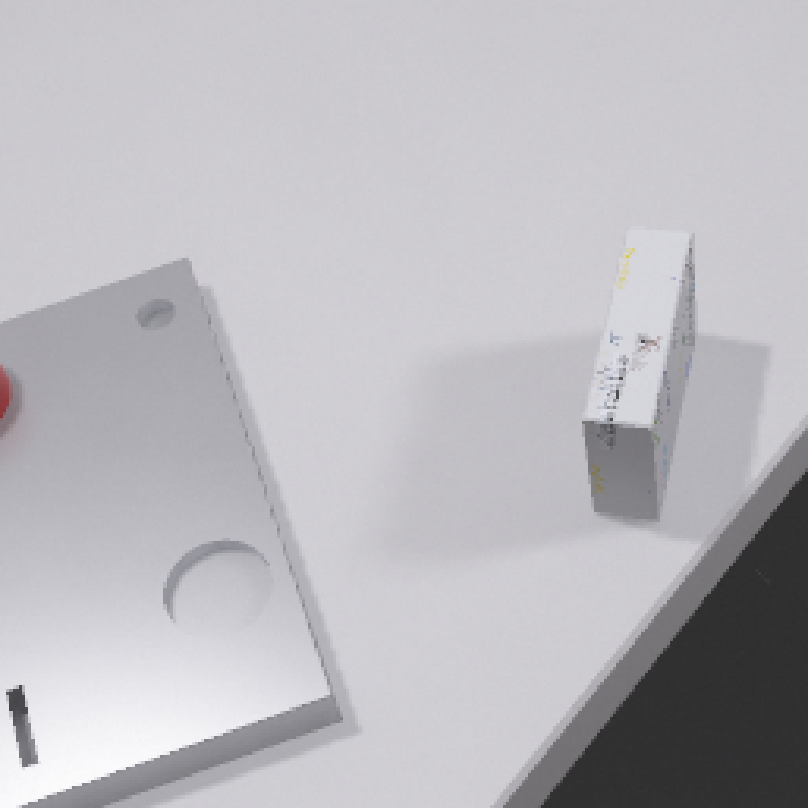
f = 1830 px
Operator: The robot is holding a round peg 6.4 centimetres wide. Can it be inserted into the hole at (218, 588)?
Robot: No.
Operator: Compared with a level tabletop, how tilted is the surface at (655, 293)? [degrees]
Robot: 0
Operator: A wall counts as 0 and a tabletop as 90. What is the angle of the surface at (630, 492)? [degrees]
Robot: 0
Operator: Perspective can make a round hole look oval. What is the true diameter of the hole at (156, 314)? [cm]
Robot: 1.4
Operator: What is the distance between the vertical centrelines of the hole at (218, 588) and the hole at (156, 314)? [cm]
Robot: 11.5
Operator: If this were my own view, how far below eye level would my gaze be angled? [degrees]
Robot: 54
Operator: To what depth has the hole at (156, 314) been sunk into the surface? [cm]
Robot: 0.6
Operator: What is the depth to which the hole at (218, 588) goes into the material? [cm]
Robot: 0.5
